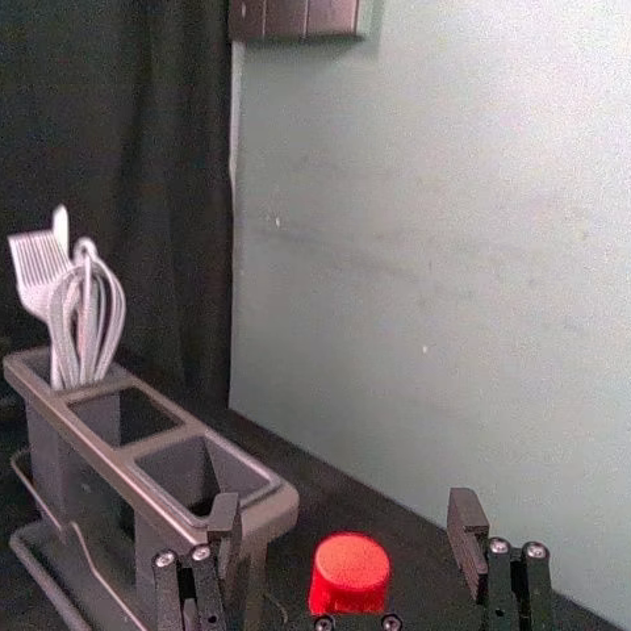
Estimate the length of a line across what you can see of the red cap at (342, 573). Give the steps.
True span ≈ 2.9 cm
Endpoints: (313, 573), (389, 573)
Span in pixels = 389 − 313 = 76 px
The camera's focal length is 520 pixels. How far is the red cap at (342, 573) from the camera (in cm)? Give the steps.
Depth = focal length × true span ÷ span in pixels = 520 × 2.9 ÷ 76 = 19.8 cm
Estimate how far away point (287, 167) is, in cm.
89.3
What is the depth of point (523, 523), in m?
0.744
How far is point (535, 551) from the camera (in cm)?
13.1
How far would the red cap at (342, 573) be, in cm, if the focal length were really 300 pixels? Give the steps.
Depth = focal length × true span ÷ span in pixels = 300 × 2.9 ÷ 76 = 11.4 cm
